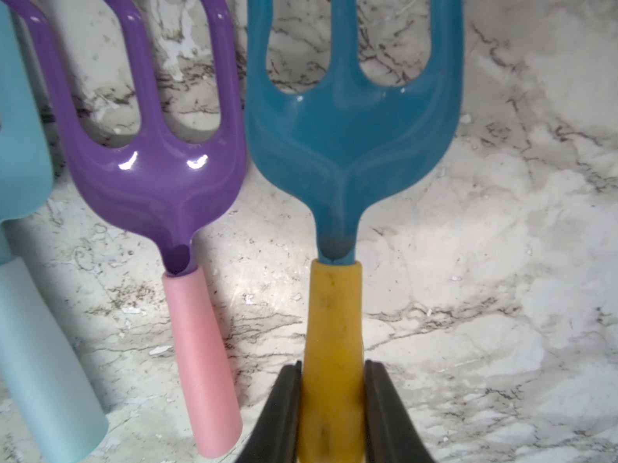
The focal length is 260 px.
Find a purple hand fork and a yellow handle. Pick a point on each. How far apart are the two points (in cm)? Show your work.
Purple hand fork: pixel (161, 186), depth ~ 11.1 cm
Yellow handle: pixel (332, 398), depth ~ 7.3 cm
Offset across the image ~ 9.5 cm
Depth offset = 11.1 - 7.3 = 3.8 cm
Straight-line distance = sqrt(offset across the image**2 + depth offset**2) = sqrt(9.5**2 + 3.8**2) = 10.2 cm
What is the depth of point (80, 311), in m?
0.132
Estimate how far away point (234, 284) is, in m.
0.139
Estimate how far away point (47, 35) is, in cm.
9.4
